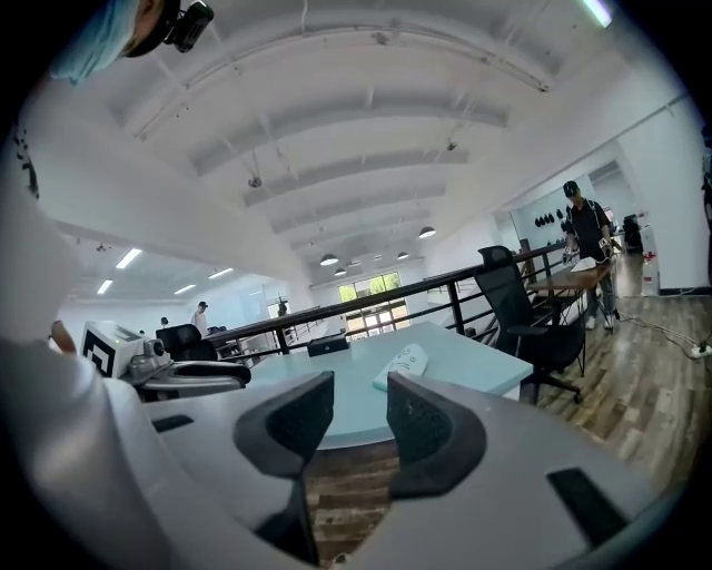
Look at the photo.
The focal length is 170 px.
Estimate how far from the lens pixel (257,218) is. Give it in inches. Approximately 158.3 in
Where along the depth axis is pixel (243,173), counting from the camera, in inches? Approximately 98.6 in
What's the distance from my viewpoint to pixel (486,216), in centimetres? Approximately 381.5 cm
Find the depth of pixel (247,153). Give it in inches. Approximately 78.0 in
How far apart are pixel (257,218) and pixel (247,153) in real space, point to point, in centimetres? Approximately 227.5 cm
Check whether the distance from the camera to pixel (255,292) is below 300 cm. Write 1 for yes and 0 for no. 0
